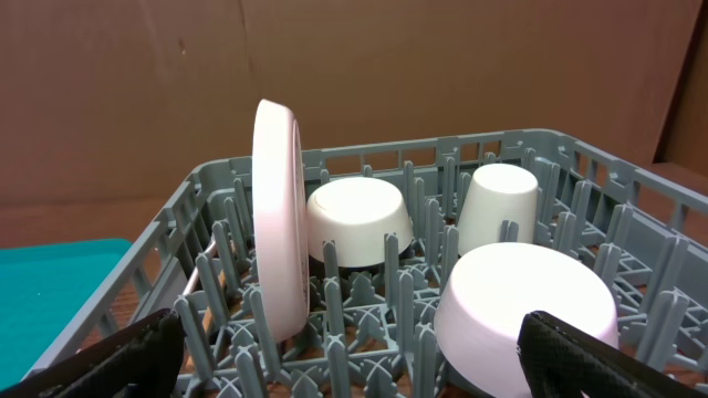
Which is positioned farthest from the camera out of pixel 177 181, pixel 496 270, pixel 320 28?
pixel 177 181

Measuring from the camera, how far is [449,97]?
0.563 metres

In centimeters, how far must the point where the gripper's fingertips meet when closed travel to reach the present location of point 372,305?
24.7

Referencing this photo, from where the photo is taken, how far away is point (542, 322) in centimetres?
8.5

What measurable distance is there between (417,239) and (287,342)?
0.639ft

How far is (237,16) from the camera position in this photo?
0.516 m

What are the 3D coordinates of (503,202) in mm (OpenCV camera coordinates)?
(132, 5, 310)

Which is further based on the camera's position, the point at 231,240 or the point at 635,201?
the point at 231,240

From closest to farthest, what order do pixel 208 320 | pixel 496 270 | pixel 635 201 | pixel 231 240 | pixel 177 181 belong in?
pixel 496 270 < pixel 208 320 < pixel 635 201 < pixel 231 240 < pixel 177 181

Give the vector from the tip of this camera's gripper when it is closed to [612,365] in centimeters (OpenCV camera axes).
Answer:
(4.7, -0.5, -3.1)

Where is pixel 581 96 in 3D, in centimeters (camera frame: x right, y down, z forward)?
(36.2, -15.8, 55.9)

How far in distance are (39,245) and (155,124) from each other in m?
0.243

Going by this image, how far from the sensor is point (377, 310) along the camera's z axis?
1.075ft

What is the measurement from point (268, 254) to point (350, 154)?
294 mm

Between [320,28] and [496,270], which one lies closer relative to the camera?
[496,270]

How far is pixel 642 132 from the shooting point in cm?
58.2

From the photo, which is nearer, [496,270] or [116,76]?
[496,270]

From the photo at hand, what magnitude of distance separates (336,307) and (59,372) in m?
0.234

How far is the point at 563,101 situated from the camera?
563mm

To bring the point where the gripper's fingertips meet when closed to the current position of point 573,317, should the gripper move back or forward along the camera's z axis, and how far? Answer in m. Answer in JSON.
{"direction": "forward", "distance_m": 0.106}

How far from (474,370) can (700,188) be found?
21.33 inches

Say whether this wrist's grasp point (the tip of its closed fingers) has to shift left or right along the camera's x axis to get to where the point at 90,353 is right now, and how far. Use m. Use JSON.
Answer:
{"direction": "left", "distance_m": 0.049}

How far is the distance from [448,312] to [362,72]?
0.416 meters

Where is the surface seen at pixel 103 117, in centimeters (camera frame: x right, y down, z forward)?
(-40.7, -13.1, 58.5)

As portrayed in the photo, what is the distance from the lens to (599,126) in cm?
58.0

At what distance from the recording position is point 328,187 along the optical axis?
1.250 ft

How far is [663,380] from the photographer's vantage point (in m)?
0.059
